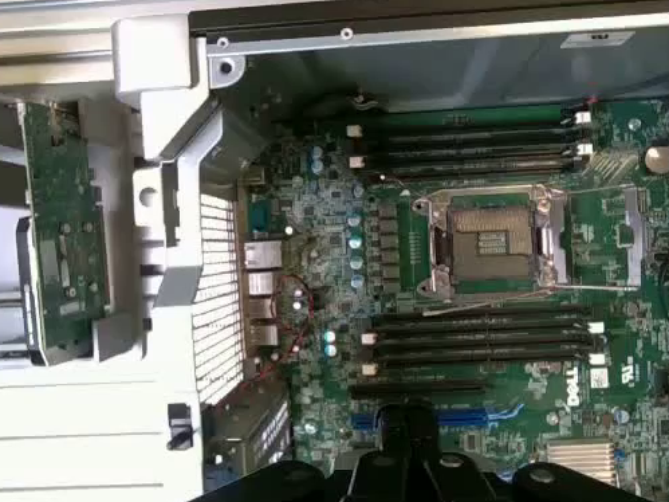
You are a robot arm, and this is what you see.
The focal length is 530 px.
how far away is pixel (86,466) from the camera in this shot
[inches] 15.9 inches
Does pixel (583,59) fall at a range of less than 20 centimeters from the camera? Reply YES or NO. NO
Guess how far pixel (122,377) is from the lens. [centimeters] 39.9 centimeters
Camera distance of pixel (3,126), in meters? 0.376 meters
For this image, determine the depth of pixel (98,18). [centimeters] 40.1 centimeters
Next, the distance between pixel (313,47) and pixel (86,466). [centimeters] 35.6 centimeters
